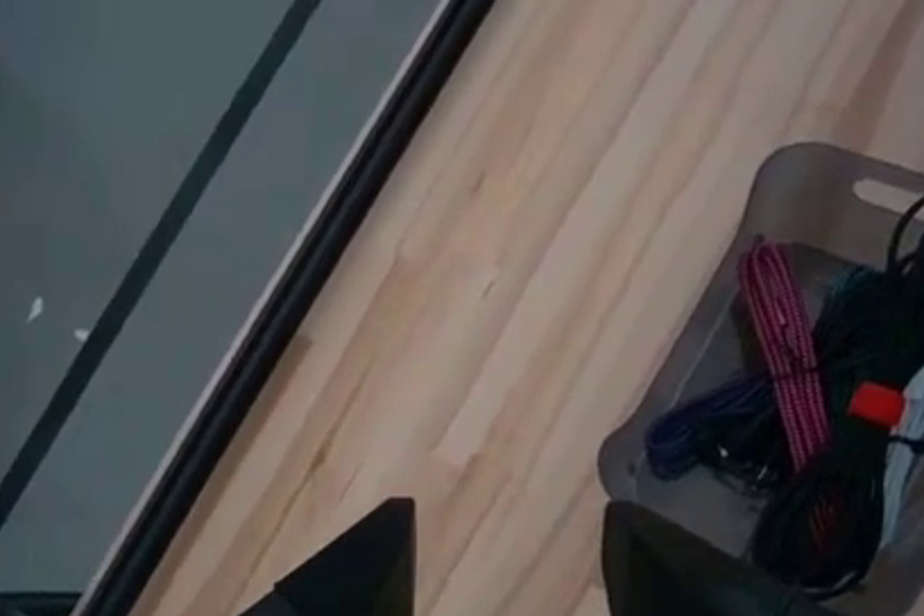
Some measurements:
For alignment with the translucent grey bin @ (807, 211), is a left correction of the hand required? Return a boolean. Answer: False
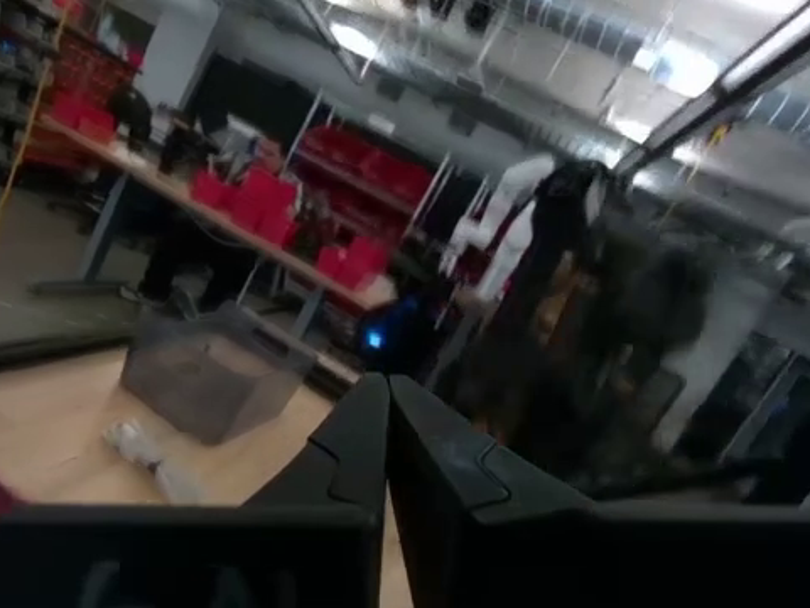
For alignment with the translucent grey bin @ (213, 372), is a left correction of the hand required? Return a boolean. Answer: True
